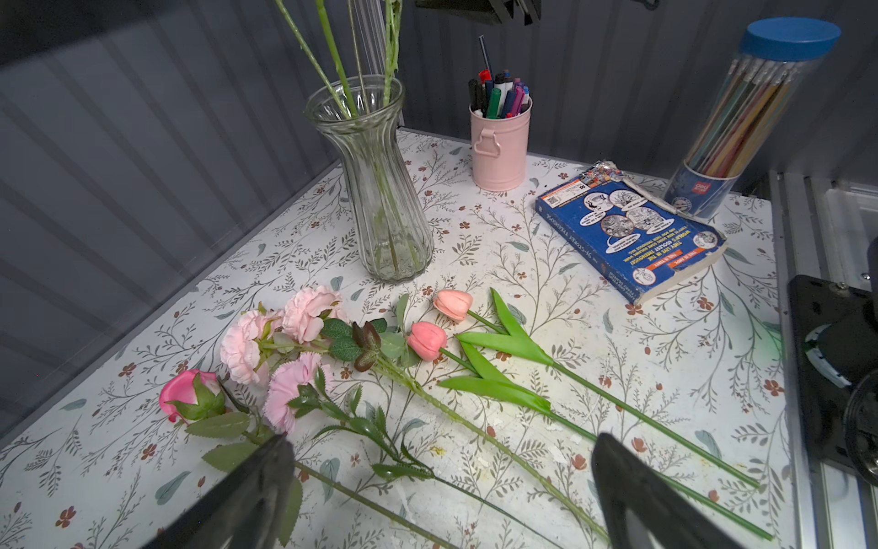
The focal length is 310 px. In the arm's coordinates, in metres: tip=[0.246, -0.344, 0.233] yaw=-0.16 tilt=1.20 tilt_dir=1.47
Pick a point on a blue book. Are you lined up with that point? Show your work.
Blue book: at (647, 246)
Going straight down, the gripper lands at: (474, 523)
Offset right in the image ≈ 0.233 m
Offset up in the image ≈ 0.250 m
Image right, in the arm's axes = (cos(yaw), sin(yaw)) = (cos(-0.16), sin(-0.16)) = (0.987, -0.159)
Image up, in the arm's axes = (-sin(yaw), cos(yaw)) = (0.159, 0.987)
Move = offset right × image right + offset up × image up = 0.233 × (0.987, -0.159) + 0.250 × (0.159, 0.987) = (0.270, 0.210) m
Goal = tip + move = (0.246, -0.344) + (0.270, 0.210) = (0.516, -0.134) m
Distance to move = √(0.270² + 0.210²) = 0.342 m
Lined up (within 0.02 m)? 0.342 ≥ 0.02, so no
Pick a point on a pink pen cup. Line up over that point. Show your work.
Pink pen cup: at (498, 136)
Going straight down, the gripper lands at: (474, 523)
Offset right in the image ≈ 0.071 m
Offset up in the image ≈ 0.414 m
Image right, in the arm's axes = (cos(yaw), sin(yaw)) = (cos(-0.16), sin(-0.16)) = (0.987, -0.159)
Image up, in the arm's axes = (-sin(yaw), cos(yaw)) = (0.159, 0.987)
Move = offset right × image right + offset up × image up = 0.071 × (0.987, -0.159) + 0.414 × (0.159, 0.987) = (0.136, 0.397) m
Goal = tip + move = (0.246, -0.344) + (0.136, 0.397) = (0.382, 0.053) m
Distance to move = √(0.136² + 0.397²) = 0.420 m
Lined up before the move (within 0.02 m)? 0.420 ≥ 0.02, so no
